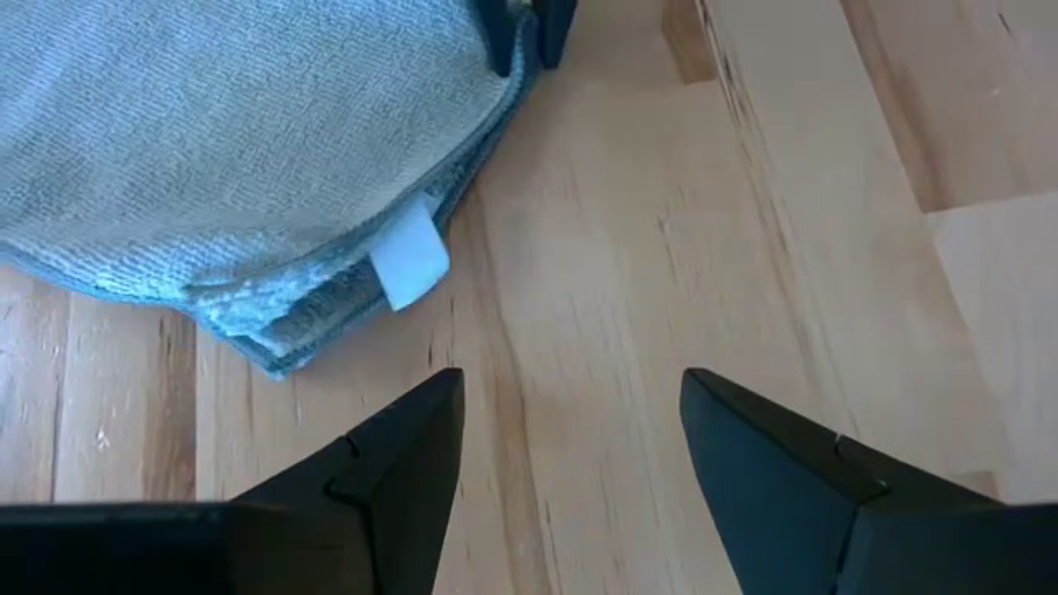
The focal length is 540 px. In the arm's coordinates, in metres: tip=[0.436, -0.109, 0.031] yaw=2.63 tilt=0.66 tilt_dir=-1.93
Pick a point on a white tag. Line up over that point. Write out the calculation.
White tag: pixel (407, 261)
Going straight down, the gripper lands at: (586, 414)
Gap right in the image ≈ -0.048 m
Gap up in the image ≈ 0.040 m
Image right, in the arm's axes = (cos(yaw), sin(yaw)) = (cos(2.63), sin(2.63)) = (-0.872, 0.490)
Image up, in the arm's axes = (-sin(yaw), cos(yaw)) = (-0.490, -0.872)
Move = gap right × image right + gap up × image up = -0.048 × (-0.872, 0.490) + 0.040 × (-0.490, -0.872) = (0.022, -0.058) m
Target = tip + move = (0.436, -0.109) + (0.022, -0.058) = (0.458, -0.167) m
Distance to move = √(0.022² + (-0.058)²) = 0.062 m
Lined up already (within 0.02 m)? 0.062 ≥ 0.02, so no
